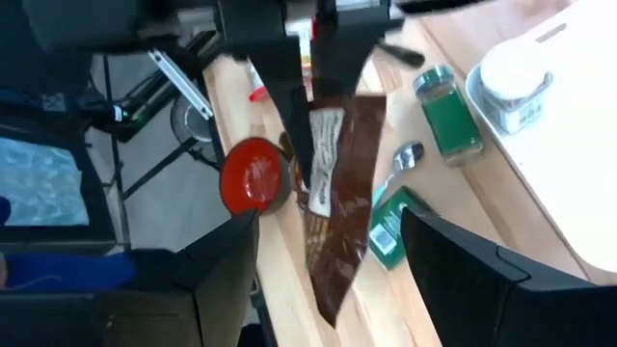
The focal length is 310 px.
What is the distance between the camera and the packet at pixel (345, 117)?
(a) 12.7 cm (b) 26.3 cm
(a)
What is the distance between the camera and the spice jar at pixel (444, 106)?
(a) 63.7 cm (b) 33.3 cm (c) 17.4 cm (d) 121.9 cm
(b)
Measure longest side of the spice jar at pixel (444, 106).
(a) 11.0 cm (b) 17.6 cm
(a)
